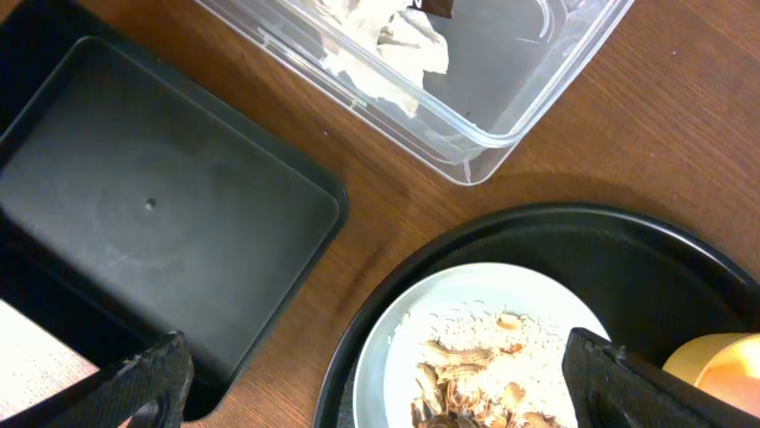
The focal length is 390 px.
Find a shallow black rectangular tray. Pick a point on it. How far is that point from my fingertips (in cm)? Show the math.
Where the fingertips would meet: pixel (377, 351), depth ≈ 9.5 cm
Shallow black rectangular tray: pixel (175, 218), depth ≈ 29.3 cm
Ahead = object depth − fingertip depth = 29.3 − 9.5 = 19.8 cm
Right of the fingertips ≈ -15.7 cm
Down from the fingertips ≈ -3.2 cm
Distance = √(ahead² + right² + down²) = √(19.8² + (-15.7)² + (-3.2)²) = 25.5 cm
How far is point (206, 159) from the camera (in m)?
0.30
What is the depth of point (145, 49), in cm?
29.0
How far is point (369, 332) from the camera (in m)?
0.28
